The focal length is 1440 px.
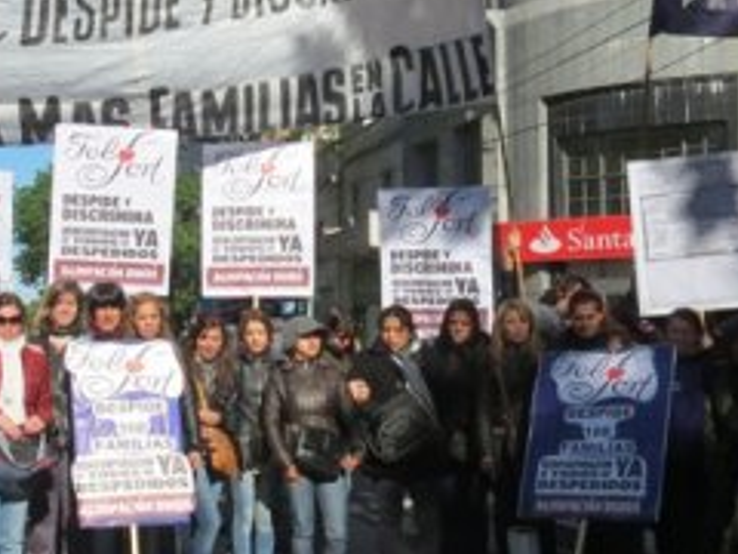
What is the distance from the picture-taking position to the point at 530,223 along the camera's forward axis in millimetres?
37840

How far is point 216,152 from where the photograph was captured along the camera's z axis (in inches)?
607

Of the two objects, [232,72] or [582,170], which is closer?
[232,72]

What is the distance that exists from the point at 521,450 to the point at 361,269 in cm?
4405

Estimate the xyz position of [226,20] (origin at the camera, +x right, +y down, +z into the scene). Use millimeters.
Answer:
(-866, -1558, 8749)

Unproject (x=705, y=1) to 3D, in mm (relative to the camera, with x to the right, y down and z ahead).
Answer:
(1972, -1634, 9008)

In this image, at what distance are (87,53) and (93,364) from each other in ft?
7.15

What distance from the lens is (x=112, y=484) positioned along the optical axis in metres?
7.29

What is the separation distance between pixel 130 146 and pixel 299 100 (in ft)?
10.0

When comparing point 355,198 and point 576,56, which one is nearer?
point 576,56

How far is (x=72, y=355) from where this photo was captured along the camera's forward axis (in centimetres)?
747

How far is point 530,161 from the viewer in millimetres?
39277

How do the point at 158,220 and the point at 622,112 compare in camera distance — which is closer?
the point at 158,220

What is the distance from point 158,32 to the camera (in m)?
8.72

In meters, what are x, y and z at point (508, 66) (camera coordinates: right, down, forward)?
(3.74, -5.73, 40.45)

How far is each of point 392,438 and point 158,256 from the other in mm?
3883

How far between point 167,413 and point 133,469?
1.17ft

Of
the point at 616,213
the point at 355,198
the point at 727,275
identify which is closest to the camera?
the point at 727,275

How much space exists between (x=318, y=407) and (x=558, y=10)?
31956mm

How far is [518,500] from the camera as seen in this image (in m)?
8.36

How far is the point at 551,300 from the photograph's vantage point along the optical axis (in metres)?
12.2

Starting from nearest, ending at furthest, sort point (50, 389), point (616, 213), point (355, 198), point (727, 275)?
point (50, 389)
point (727, 275)
point (616, 213)
point (355, 198)

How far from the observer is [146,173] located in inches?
447
